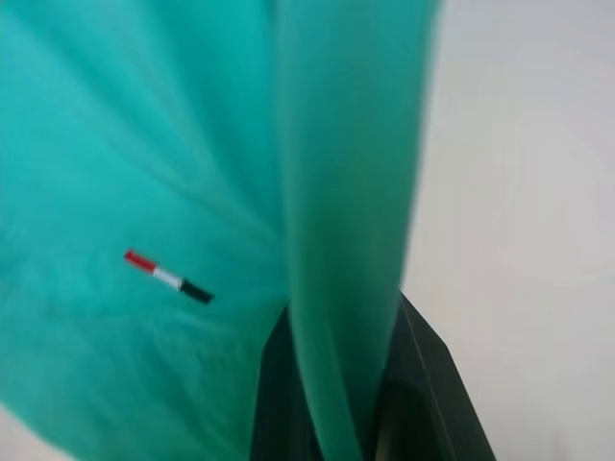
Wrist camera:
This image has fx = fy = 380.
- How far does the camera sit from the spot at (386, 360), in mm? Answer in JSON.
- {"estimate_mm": 69}
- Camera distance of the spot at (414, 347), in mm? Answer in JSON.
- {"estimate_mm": 68}
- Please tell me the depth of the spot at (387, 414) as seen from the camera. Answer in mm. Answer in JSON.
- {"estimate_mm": 63}
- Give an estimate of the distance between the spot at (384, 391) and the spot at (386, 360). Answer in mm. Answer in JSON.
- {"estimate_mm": 5}
